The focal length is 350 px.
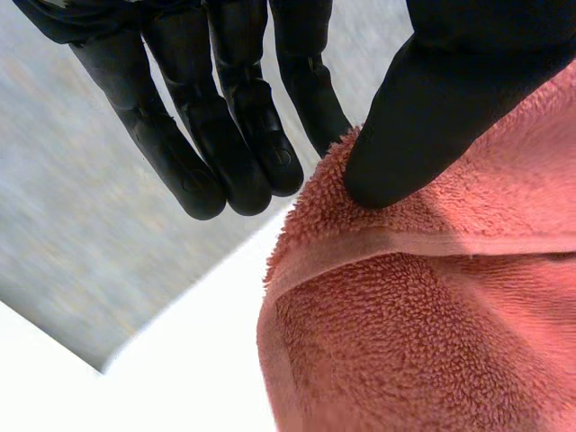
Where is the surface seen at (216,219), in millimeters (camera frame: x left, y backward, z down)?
(137, -669, 0)

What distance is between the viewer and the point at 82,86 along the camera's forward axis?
21.16 inches

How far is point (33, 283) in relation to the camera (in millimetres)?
579

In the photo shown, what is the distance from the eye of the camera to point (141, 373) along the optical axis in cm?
54.1

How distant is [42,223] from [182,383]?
34.6 cm

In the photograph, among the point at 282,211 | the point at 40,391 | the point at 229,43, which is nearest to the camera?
the point at 229,43

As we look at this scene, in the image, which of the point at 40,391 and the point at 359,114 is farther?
the point at 359,114

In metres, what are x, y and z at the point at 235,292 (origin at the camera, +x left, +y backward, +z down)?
(0.087, -0.573, 0.118)

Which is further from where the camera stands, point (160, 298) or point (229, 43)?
point (160, 298)

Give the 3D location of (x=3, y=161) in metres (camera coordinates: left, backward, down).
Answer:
(0.428, -0.525, -0.086)

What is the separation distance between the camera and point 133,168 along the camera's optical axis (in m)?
0.59

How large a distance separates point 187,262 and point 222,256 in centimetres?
6.7

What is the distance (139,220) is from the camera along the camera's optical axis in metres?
0.62

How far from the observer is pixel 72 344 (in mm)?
619

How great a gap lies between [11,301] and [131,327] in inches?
7.61

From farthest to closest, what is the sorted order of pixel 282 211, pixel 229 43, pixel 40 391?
pixel 282 211
pixel 40 391
pixel 229 43

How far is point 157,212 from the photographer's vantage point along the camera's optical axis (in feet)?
2.06

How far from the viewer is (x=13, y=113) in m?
0.52

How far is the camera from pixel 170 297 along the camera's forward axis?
2.207 ft

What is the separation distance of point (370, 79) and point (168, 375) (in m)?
0.65

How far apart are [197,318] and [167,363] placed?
0.08 metres

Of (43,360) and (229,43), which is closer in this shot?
(229,43)

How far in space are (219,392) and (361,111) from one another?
1.912 feet
